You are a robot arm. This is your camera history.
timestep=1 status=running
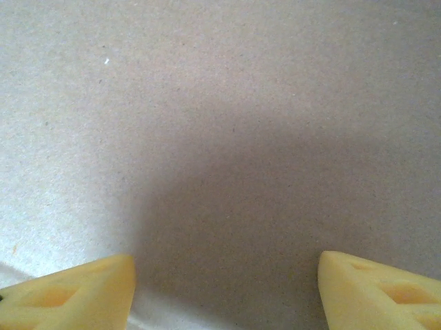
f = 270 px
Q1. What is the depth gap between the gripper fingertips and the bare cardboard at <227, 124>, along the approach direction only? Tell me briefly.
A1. Around 33 mm to go.

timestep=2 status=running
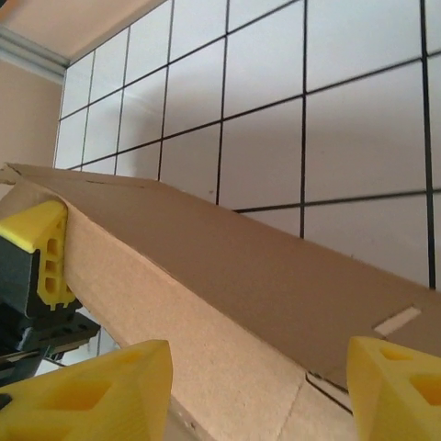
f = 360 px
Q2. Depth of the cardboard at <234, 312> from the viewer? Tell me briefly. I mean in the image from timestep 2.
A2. 139 mm from the camera.

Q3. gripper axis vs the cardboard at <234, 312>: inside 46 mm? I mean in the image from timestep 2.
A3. Yes

